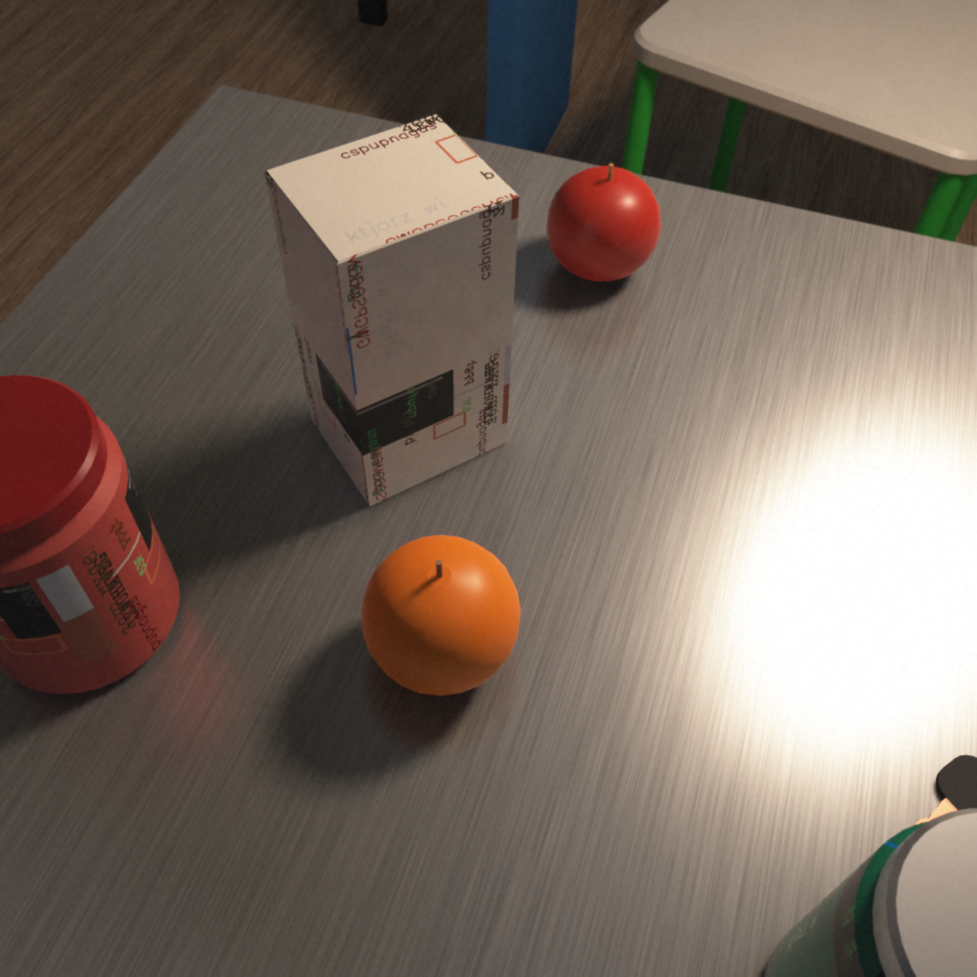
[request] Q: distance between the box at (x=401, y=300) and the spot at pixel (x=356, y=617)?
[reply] 6.0 in
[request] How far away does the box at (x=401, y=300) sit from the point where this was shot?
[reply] 16.2 in
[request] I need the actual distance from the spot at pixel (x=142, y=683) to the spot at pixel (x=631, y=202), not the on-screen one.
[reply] 14.5 in
